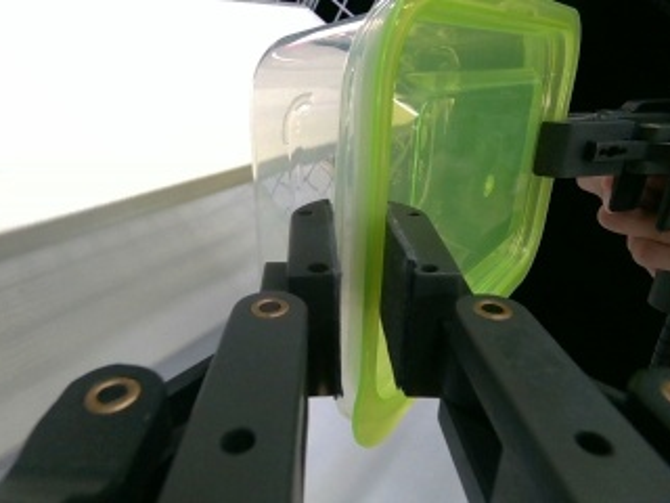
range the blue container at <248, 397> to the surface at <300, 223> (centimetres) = not found
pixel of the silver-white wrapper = not in view
distance the surface at <243, 273> to the surface at <386, 292> (centimetres) = 33.5
3D distance between the container at <467, 135> and the surface at <495, 231> (centimetres) = 4.9
